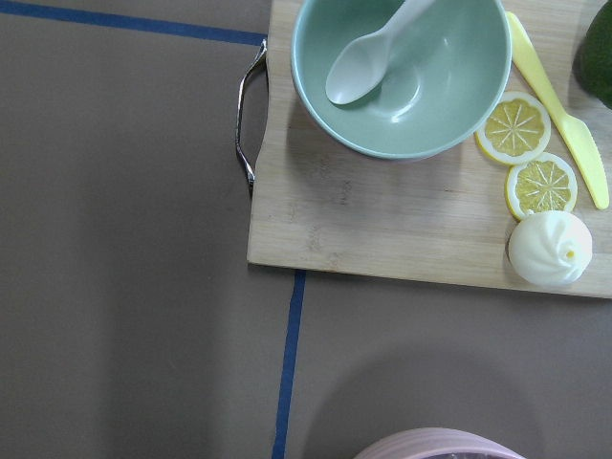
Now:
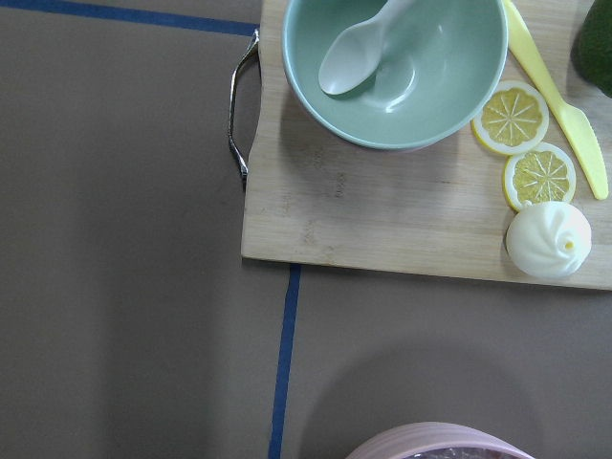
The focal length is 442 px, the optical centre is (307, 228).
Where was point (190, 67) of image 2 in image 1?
[199, 75]
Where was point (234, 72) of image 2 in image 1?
[242, 80]
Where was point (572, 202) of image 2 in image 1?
[573, 211]
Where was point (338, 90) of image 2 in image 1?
[344, 100]
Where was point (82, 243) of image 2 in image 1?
[90, 247]
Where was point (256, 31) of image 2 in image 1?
[264, 41]
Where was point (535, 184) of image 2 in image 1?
[536, 193]
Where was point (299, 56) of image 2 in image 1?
[307, 67]
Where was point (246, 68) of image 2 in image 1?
[253, 77]
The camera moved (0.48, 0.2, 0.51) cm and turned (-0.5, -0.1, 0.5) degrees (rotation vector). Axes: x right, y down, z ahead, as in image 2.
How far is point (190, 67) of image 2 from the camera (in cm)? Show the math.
Same point in image 1: (199, 75)
Lens distortion: small
Corrected for the turn = (199, 75) rotated by (0.5, 0.1, -0.5) degrees = (198, 72)
Shift in x = 198 − 190 = 8 px, too small to triangulate
Depth by eye ≈ 34.4 cm
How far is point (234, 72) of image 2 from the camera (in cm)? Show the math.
Same point in image 1: (242, 80)
Lens distortion: small
Corrected for the turn = (242, 80) rotated by (0.5, 0.1, -0.5) degrees = (241, 76)
Shift in x = 241 − 234 = 7 px, too small to triangulate
Depth by eye ≈ 34.3 cm
